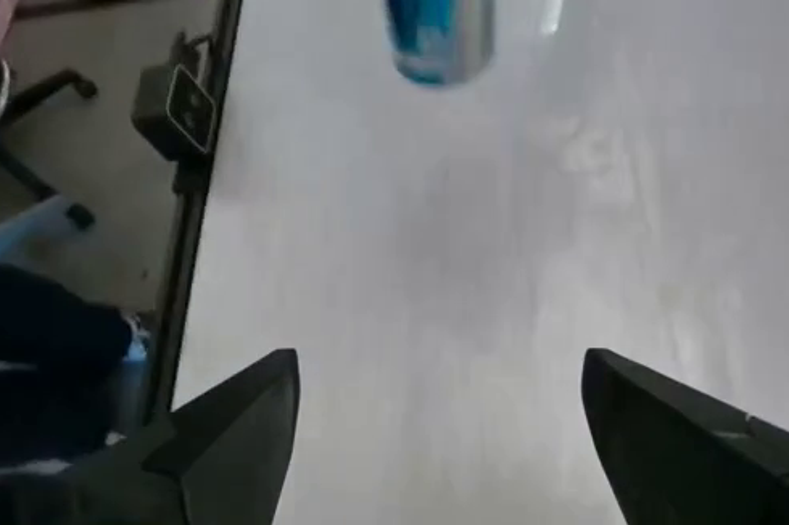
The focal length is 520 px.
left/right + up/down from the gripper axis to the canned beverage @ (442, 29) It's 0.4 inches to the right and 3.3 inches up in the gripper's frame.
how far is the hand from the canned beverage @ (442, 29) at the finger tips About 7.7 inches from the canned beverage @ (442, 29).
